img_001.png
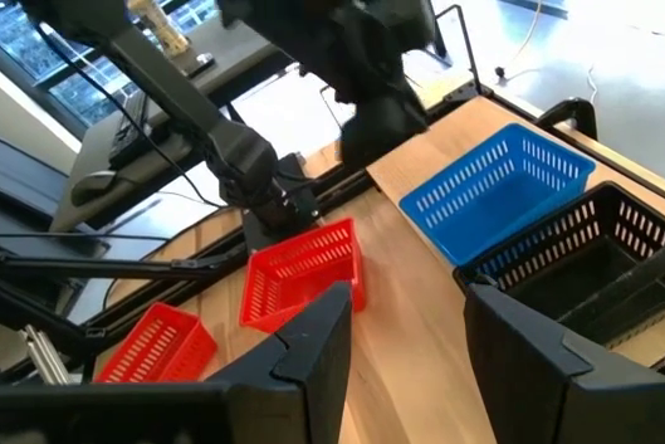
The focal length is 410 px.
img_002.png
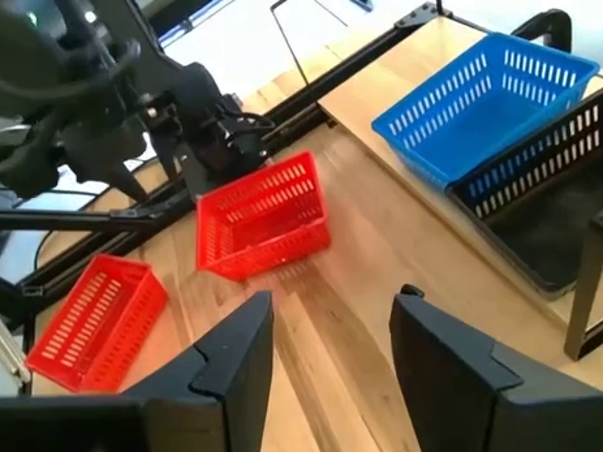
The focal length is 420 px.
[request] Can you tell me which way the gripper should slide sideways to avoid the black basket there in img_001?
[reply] left
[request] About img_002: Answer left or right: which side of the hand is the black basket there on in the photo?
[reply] right
